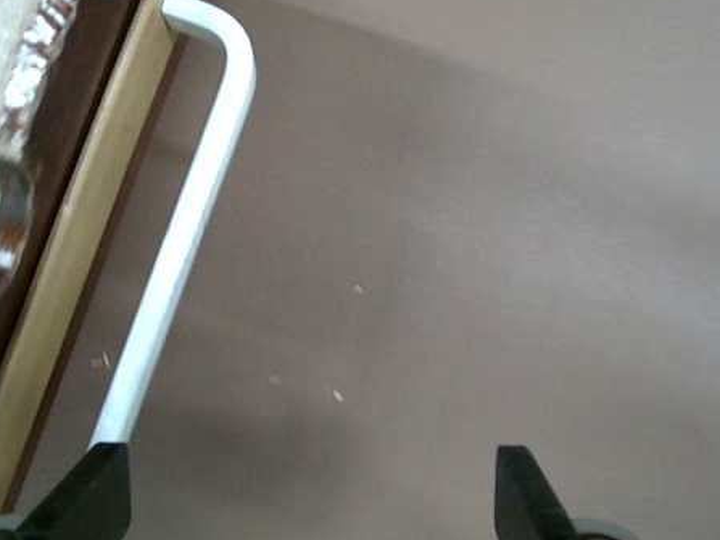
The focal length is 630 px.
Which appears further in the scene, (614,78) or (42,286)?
(614,78)

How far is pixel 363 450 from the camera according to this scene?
321 mm

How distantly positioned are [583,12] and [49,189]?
0.965 ft

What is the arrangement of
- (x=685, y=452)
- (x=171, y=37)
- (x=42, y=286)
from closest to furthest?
(x=42, y=286) < (x=171, y=37) < (x=685, y=452)

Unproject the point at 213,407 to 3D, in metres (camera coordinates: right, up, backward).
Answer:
(-0.075, -0.070, -0.322)

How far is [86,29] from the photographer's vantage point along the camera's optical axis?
140mm

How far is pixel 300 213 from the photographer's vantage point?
0.33 meters

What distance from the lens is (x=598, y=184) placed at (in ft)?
1.07

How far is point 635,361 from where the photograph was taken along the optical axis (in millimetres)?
323

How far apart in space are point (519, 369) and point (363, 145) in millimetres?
141

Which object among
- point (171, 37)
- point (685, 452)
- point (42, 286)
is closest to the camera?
point (42, 286)

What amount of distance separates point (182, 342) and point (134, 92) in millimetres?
182

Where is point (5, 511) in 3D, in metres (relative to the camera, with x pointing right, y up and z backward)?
(-0.096, -0.066, -0.170)

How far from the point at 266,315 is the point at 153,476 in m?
0.10

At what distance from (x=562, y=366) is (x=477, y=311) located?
0.169 feet

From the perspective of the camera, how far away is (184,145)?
1.076ft

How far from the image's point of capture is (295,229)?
326 mm

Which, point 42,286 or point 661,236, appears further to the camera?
point 661,236

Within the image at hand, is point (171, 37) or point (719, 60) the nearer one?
point (171, 37)

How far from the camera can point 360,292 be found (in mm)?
324

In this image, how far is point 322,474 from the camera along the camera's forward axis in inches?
12.60

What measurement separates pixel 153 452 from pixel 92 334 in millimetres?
68

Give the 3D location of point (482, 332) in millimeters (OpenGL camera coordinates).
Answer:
(63, -32, -324)
